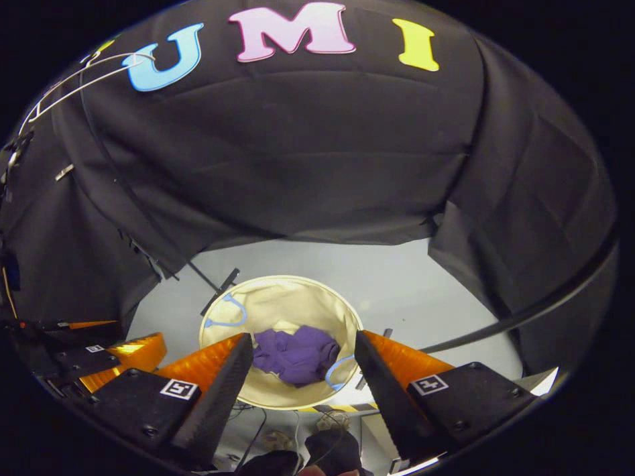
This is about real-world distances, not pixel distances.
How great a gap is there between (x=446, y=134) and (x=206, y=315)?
107.9 centimetres

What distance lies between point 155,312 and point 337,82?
4.887 ft

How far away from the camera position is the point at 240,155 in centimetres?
70.4

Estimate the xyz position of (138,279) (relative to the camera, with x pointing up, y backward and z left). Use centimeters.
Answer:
(-29.3, -98.2, 111.1)

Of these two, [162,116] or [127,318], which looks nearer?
[162,116]

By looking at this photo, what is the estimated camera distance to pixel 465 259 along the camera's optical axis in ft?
3.03

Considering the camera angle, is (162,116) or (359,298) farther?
(359,298)

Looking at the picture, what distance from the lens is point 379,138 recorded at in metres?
0.69

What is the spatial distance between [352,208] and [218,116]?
0.69 metres

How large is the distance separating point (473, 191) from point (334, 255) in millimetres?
763

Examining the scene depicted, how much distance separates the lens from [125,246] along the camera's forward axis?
86.8 centimetres

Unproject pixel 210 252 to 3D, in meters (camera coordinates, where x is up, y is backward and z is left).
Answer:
(-0.094, -1.148, 0.625)

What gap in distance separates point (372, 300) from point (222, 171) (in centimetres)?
86.8

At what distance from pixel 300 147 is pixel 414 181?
0.52 meters

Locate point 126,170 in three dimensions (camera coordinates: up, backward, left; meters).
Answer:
(0.346, -0.615, 0.817)

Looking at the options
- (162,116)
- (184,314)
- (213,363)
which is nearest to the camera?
(213,363)

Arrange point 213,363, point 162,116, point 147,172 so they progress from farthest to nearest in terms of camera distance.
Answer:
point 147,172 → point 162,116 → point 213,363

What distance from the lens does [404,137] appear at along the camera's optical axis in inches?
26.89

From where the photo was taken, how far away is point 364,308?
0.87 meters

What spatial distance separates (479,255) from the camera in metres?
0.84

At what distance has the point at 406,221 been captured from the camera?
1.05 m

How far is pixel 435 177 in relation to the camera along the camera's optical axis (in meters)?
0.85

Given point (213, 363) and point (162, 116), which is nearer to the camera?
point (213, 363)
